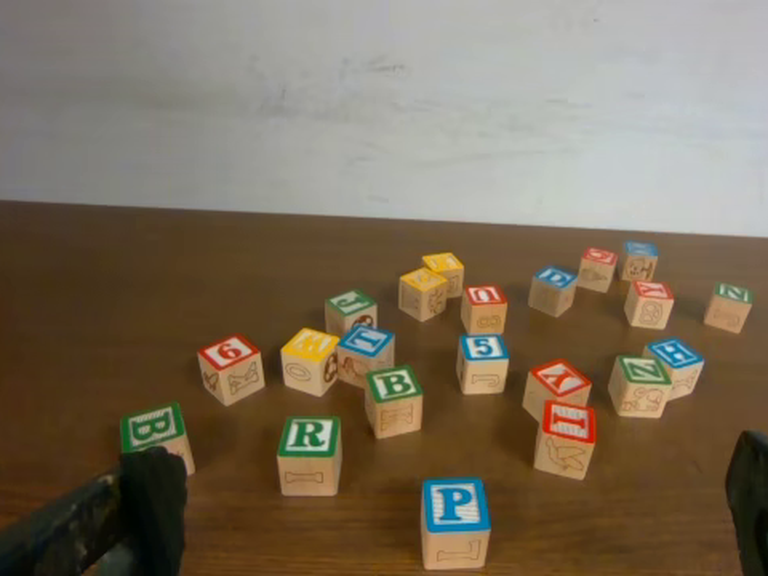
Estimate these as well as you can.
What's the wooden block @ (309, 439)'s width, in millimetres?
33
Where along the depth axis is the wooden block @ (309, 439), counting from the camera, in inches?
11.1
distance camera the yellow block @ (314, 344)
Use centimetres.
35.5
